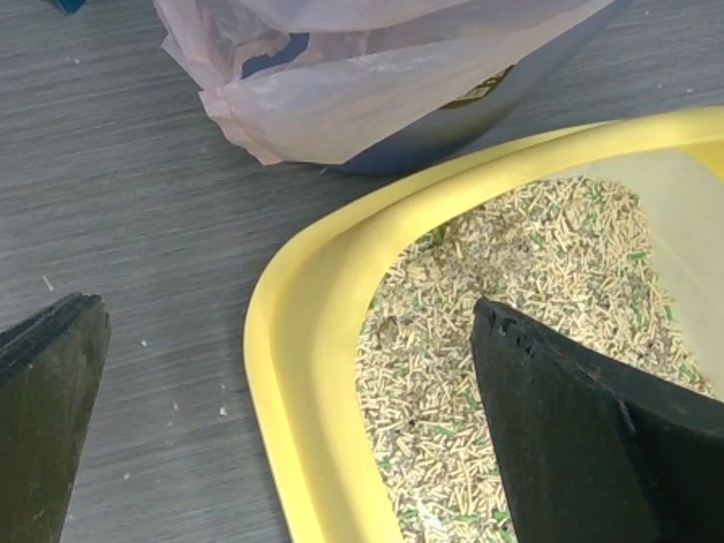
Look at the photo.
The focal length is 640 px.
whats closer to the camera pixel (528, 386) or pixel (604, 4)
Closer: pixel (528, 386)

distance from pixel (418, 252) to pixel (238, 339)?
Close to 4.6 in.

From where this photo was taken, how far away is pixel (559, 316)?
It's roughly 14.7 in from the lens.

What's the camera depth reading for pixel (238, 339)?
Around 14.6 in.

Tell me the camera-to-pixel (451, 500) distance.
14.4 in, roughly.

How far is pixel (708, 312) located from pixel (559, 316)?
That's roughly 3.8 in.

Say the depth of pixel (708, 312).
I'd estimate 15.6 in.

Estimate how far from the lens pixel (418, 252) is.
About 14.0 in.

